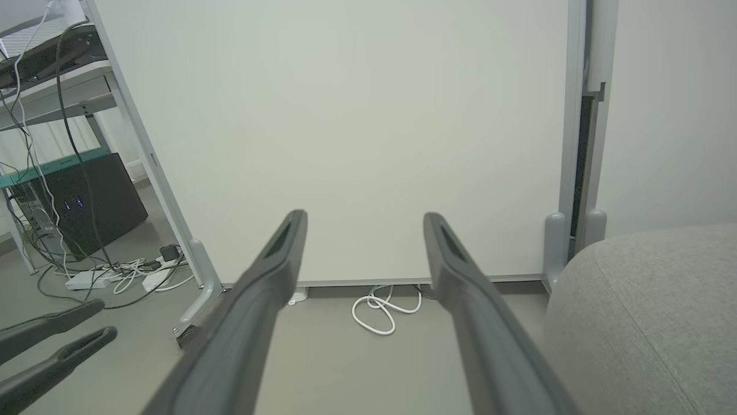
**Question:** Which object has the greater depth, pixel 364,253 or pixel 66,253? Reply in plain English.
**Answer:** I think pixel 66,253.

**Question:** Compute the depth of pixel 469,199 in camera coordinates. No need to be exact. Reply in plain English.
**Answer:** 66 centimetres.

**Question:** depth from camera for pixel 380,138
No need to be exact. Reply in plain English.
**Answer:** Pixel 380,138 sits about 63 centimetres away.

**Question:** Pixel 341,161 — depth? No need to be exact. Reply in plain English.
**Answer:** About 67 centimetres.

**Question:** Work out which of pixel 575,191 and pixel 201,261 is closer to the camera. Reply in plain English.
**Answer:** The closer one is pixel 575,191.

